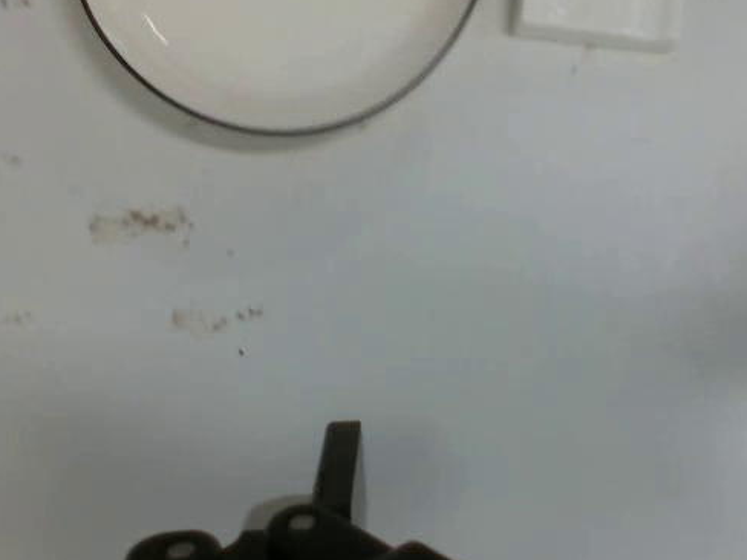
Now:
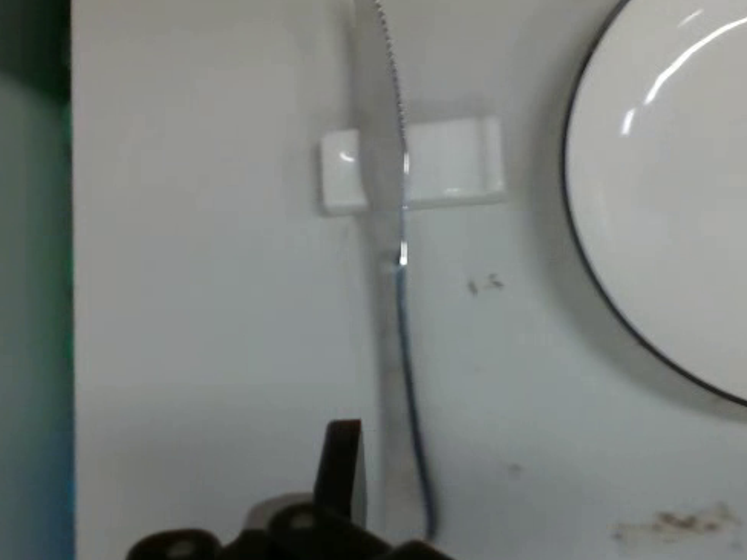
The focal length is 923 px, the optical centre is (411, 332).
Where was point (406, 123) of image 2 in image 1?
out of view
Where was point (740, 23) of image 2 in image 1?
out of view
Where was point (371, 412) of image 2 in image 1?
out of view
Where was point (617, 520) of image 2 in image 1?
[95, 213]
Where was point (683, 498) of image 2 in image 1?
[151, 201]
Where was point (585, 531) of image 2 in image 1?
[67, 219]
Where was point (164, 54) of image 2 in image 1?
out of view
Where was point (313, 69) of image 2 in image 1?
out of view
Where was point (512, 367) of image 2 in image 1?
[25, 75]
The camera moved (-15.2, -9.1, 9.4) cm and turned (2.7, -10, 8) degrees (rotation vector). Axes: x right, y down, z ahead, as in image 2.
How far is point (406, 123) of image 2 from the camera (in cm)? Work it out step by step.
In image 1: out of view, so can't triangulate
Estimated depth ≈ 38.0 cm
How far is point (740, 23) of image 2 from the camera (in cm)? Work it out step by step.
In image 1: out of view, so can't triangulate
Estimated depth ≈ 34.8 cm
